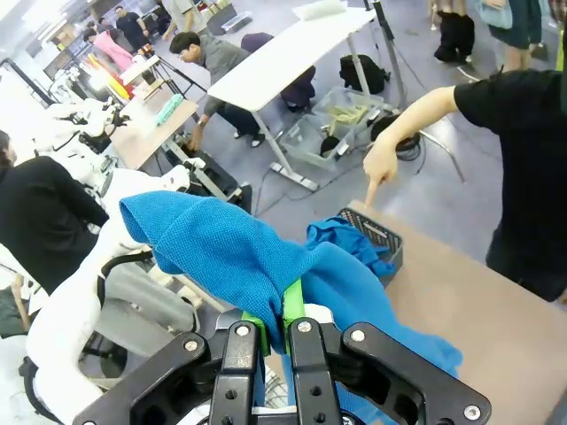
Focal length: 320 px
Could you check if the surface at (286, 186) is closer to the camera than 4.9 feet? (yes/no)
no

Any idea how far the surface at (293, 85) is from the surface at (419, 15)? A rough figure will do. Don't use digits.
seven feet

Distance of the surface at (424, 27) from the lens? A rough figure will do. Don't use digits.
ten feet

